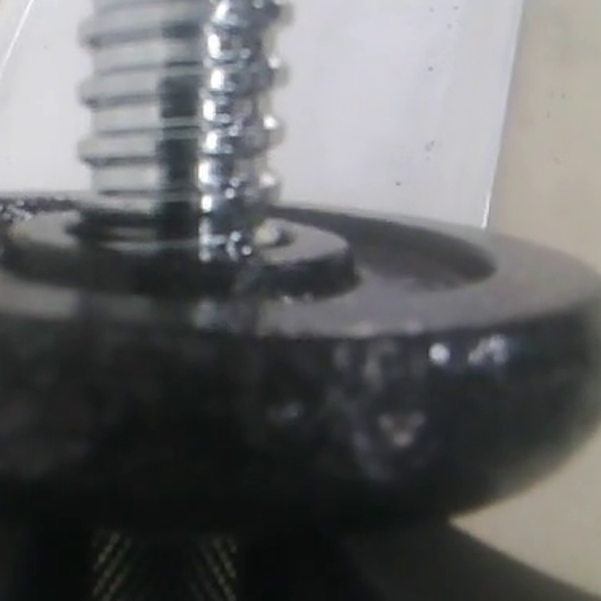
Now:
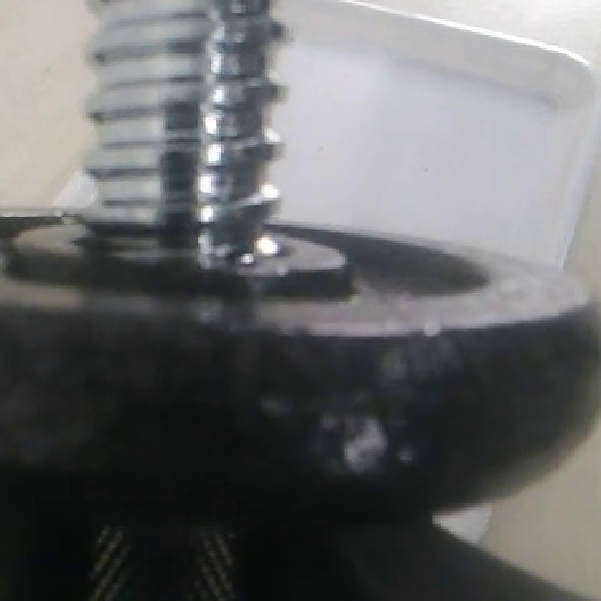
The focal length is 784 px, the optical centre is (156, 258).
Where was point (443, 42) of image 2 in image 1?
out of view
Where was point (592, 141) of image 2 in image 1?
out of view
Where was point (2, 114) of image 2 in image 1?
out of view
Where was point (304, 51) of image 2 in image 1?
out of view
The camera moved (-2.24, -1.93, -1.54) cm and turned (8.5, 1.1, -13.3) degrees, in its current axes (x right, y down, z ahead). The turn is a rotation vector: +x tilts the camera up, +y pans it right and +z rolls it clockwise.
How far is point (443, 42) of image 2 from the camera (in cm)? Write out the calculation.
Match in image 1: out of view, so can't triangulate
Depth by eye: about 42.2 cm
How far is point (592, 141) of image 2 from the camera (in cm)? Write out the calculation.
Match in image 1: out of view, so can't triangulate
Depth by eye: about 36.8 cm
